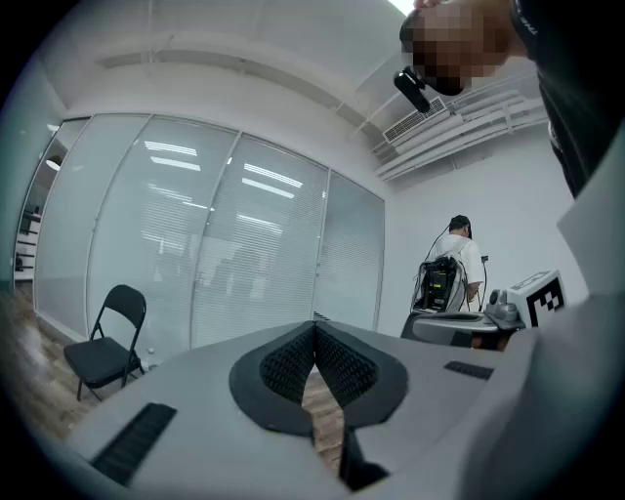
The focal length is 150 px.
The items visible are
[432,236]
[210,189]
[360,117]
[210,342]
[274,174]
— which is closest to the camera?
[210,342]

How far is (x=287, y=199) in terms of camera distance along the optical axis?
148.8cm

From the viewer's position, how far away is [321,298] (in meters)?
1.54

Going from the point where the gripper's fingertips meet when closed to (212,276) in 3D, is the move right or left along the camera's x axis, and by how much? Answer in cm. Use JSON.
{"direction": "left", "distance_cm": 86.9}

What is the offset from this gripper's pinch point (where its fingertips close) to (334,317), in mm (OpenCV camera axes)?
(227, 730, 1477)

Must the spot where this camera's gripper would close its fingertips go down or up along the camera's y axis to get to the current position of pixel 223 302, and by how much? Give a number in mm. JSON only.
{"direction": "down", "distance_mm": 403}

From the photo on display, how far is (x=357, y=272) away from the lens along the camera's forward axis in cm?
181.6

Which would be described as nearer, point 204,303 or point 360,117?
point 204,303

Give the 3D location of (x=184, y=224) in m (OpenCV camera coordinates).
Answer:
(-1.105, -0.216, 1.008)

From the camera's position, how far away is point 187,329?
36.18 inches

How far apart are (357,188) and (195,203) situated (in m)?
1.97

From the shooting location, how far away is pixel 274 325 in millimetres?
1290

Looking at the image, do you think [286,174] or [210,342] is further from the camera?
[286,174]

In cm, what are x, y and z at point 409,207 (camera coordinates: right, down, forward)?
(151.4, -66.6, 205.0)

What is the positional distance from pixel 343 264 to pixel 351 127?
2404 millimetres

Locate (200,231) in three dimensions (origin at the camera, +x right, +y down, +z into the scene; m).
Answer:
(-0.966, -0.150, 1.074)

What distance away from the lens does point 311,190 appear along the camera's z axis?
1630mm

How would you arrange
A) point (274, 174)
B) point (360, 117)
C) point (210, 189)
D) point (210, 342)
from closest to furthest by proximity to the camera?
point (210, 342)
point (210, 189)
point (274, 174)
point (360, 117)

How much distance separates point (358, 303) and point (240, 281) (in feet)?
4.61

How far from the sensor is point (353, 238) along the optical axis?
183.1 cm

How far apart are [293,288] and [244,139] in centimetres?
170.3

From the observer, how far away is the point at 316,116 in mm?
1804

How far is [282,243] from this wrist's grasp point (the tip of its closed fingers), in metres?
1.35

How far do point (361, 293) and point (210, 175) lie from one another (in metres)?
2.15

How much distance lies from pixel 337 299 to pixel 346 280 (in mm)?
245

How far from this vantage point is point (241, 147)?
1.29m

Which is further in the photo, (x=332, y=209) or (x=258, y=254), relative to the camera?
(x=332, y=209)
